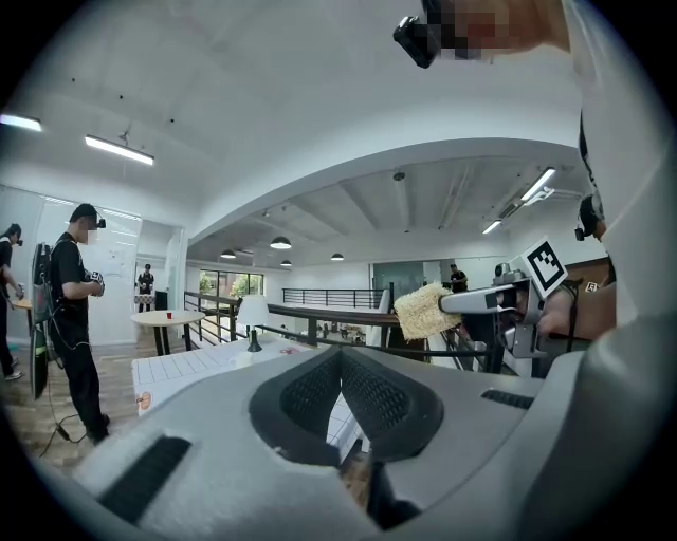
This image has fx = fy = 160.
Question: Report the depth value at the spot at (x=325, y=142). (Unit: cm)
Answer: 129 cm, roughly.

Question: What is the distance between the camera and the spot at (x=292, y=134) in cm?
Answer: Close to 155 cm.

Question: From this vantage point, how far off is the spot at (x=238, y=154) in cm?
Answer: I'd estimate 217 cm.

